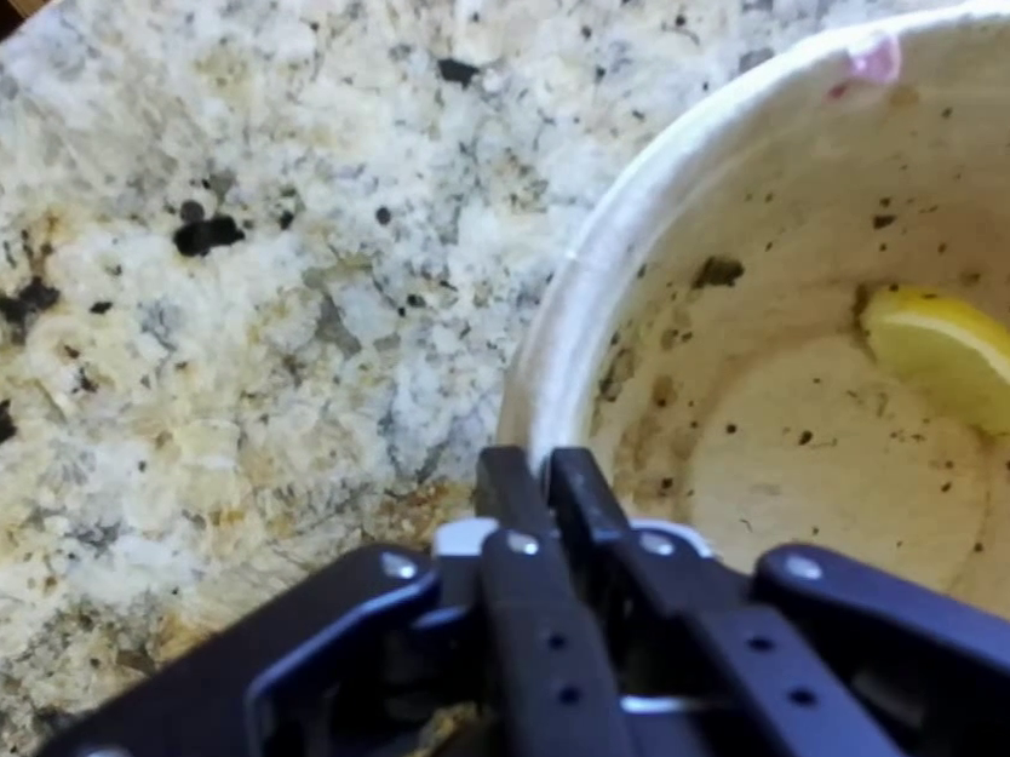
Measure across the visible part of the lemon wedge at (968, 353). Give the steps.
True size: about 2.5 cm
Opposite edges: (936, 402), (992, 317)
Apparent size = sqrt((992 - 936)^2 + (402 - 317)^2) = 102 px
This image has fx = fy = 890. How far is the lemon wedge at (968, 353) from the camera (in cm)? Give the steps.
Distance from the camera = focal length * true size / apparent size = 890 * 2.5 / 102 = 21.8 cm
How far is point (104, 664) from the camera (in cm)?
23.7
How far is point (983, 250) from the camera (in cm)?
20.4
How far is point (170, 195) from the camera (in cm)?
22.8
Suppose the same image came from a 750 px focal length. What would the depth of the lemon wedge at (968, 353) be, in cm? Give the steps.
Distance from the camera = focal length * true size / apparent size = 750 * 2.5 / 102 = 18.4 cm
